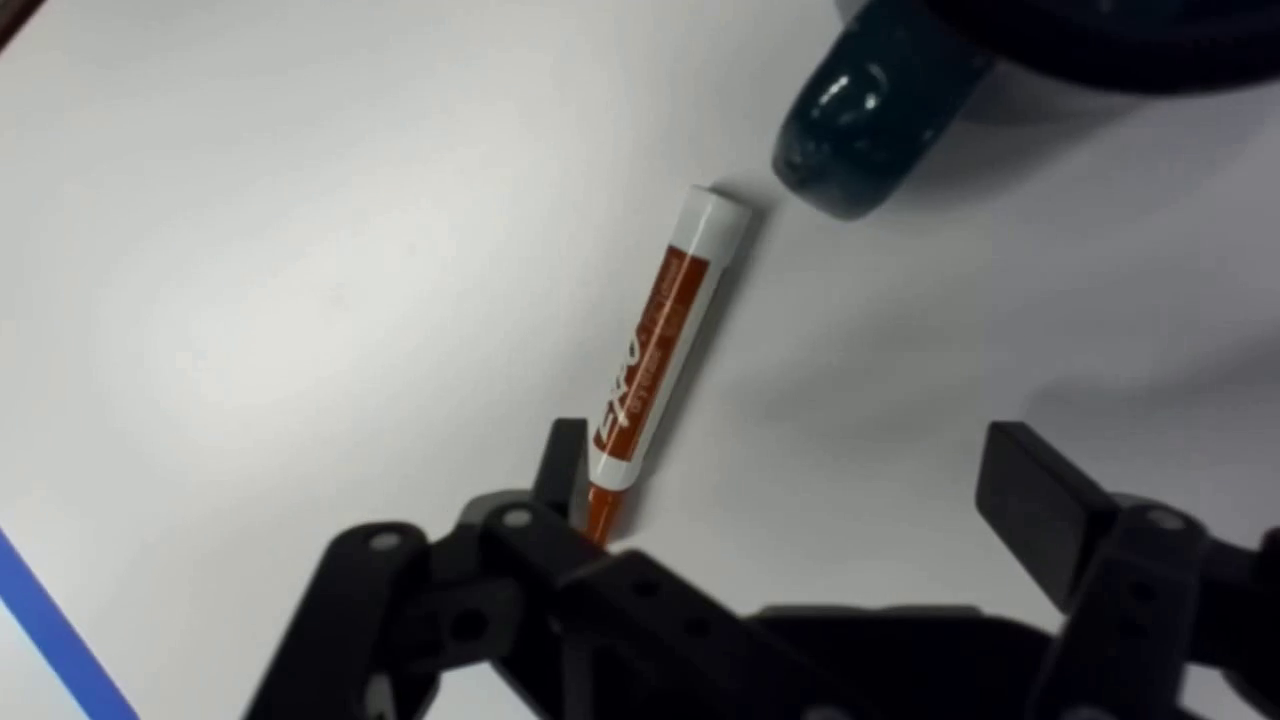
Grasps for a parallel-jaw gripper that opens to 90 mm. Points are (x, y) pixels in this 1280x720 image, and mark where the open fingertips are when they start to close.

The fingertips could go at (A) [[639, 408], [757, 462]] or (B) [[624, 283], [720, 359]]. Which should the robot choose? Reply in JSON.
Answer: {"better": "B", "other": "finger_hits_object"}

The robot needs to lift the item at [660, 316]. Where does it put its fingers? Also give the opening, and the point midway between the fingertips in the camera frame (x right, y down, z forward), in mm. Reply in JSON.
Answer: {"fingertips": [[596, 337], [714, 390]], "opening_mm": 39, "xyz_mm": [3, 0, 222]}

